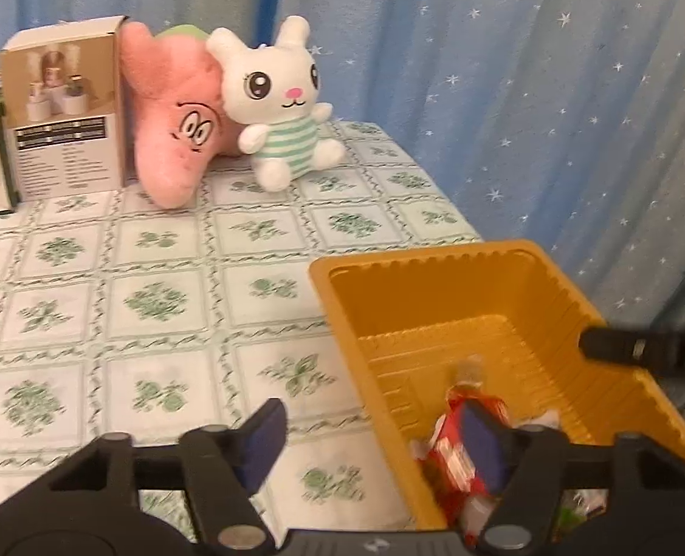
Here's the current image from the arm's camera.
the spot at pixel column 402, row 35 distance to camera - 25.6 inches
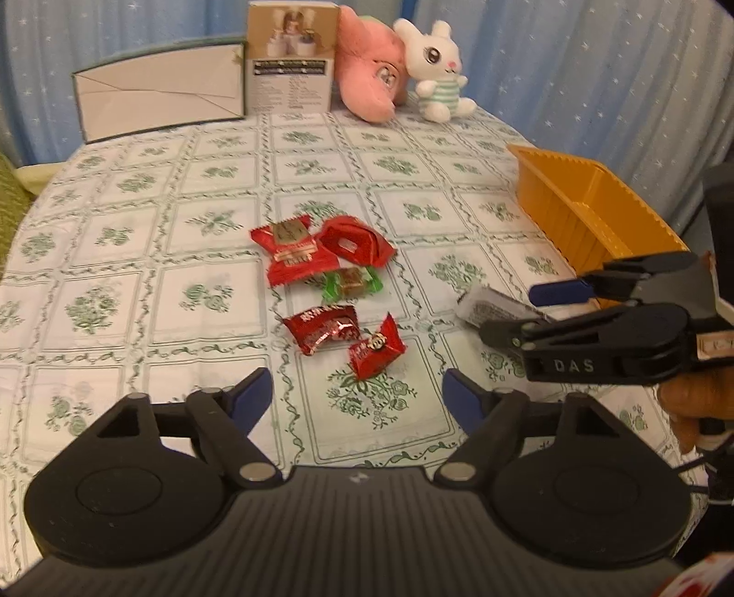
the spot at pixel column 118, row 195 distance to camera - 11.5 inches
